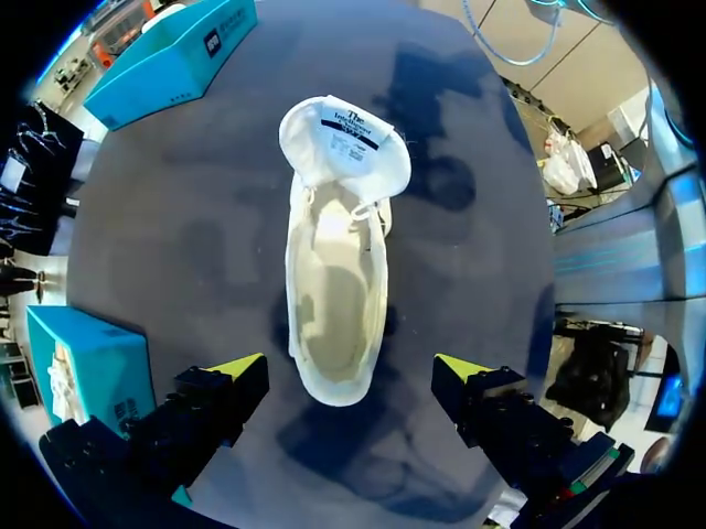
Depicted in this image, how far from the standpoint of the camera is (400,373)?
0.833ft

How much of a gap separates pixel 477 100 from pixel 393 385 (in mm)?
517

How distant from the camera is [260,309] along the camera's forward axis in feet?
0.81

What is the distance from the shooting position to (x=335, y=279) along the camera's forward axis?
25.5 cm

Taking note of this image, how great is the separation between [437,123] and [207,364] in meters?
0.47

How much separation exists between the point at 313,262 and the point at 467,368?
200 millimetres

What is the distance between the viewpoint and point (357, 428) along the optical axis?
242 millimetres

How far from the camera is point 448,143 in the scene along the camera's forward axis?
0.968 ft

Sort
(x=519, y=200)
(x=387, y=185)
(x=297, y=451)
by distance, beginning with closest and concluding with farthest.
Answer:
(x=387, y=185)
(x=297, y=451)
(x=519, y=200)

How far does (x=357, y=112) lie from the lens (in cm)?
9.1

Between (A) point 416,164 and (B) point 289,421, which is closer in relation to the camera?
(B) point 289,421

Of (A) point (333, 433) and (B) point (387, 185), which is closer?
(B) point (387, 185)

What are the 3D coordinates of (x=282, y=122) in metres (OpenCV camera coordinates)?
(-0.034, -0.073, 0.095)

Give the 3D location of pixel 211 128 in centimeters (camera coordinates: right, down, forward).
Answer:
(-21.6, -21.9, 26.3)

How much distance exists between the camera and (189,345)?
9.11 inches

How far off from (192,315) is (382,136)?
279mm

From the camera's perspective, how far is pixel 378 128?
3.77 inches

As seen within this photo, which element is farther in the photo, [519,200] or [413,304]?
[519,200]

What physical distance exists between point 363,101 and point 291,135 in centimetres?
26.6

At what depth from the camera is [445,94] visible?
0.31 metres

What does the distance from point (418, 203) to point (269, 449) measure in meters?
0.38

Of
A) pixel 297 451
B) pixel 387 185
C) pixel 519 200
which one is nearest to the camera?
pixel 387 185

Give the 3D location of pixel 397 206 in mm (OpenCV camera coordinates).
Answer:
(57, -78, 274)
